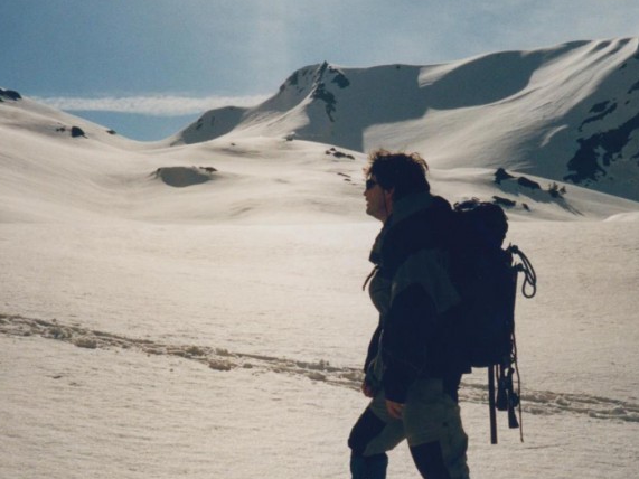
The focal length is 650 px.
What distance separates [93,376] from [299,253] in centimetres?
1398

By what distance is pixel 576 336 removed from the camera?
34.7 ft

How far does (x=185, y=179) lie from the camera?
2913 inches

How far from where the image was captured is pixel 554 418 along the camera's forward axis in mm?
6318

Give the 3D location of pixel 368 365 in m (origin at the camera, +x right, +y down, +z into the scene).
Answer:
(0.29, 0.72, 3.70)

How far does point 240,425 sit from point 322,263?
13456 millimetres

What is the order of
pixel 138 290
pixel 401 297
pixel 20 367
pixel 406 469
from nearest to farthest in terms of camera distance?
pixel 401 297 < pixel 406 469 < pixel 20 367 < pixel 138 290

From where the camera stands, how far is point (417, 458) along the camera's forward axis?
3.39 m

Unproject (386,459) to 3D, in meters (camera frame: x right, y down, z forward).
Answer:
(0.39, 1.25, 3.66)

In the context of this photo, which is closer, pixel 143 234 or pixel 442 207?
pixel 442 207

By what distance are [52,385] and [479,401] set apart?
438 centimetres

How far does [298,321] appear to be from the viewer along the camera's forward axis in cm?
1143

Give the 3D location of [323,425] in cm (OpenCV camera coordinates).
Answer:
(5, 171, 600)

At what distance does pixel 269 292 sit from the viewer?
14.7m

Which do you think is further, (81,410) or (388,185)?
(81,410)

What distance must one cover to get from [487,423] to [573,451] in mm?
999

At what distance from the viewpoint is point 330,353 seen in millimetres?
9064

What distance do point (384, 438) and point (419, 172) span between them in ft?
4.97

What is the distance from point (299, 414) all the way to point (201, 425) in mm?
938

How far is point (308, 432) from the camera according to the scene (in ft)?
19.0

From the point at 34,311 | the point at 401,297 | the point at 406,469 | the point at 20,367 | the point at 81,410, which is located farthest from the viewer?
the point at 34,311

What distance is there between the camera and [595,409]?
21.6 feet

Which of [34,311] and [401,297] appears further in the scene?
[34,311]
